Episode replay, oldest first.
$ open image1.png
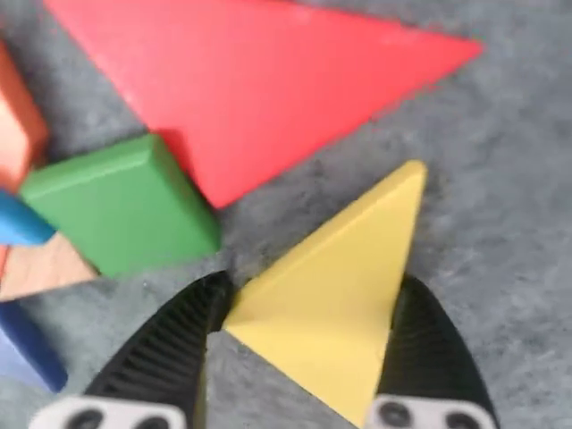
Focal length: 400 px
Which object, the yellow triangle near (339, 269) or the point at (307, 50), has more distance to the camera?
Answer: The yellow triangle near (339, 269)
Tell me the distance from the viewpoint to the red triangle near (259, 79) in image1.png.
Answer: ~9.5 cm
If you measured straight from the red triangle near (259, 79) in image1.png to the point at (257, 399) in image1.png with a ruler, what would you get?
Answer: ~11.9 cm
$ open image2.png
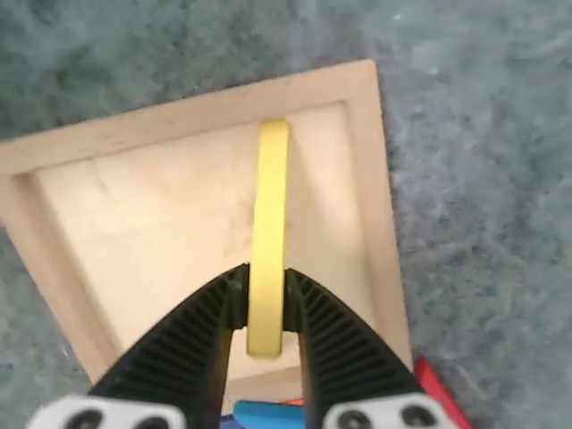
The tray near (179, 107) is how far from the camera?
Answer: ~12.3 cm
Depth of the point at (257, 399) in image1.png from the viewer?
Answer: ~15.5 cm
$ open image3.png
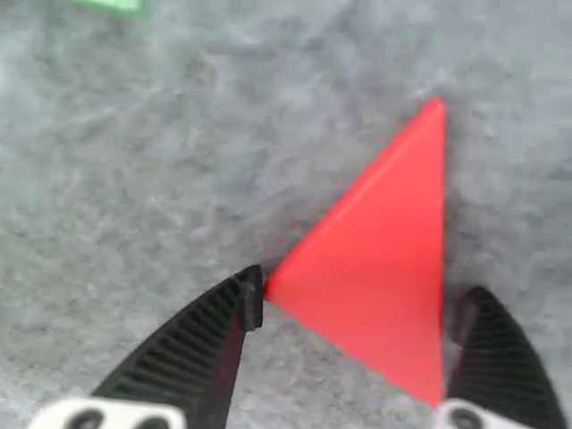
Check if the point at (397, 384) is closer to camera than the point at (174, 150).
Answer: Nope
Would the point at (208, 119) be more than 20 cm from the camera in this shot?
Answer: Nope
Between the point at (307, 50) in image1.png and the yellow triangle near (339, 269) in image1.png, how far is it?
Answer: ~6.0 cm
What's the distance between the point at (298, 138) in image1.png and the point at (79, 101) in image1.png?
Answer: ~5.7 cm
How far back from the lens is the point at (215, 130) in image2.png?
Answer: ~12.9 cm
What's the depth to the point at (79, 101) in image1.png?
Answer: ~10.4 cm
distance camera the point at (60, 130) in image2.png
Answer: ~12.4 cm
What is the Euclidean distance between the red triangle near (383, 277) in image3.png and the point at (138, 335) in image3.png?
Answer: ~9.2 cm
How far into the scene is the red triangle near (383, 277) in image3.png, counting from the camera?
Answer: ~12.2 cm
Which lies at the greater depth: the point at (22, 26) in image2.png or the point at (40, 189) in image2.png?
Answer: The point at (40, 189) in image2.png
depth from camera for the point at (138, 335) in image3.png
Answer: ~15.1 cm
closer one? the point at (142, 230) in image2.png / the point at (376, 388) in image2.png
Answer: The point at (376, 388) in image2.png
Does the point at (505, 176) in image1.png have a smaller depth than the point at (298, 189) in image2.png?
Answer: Yep
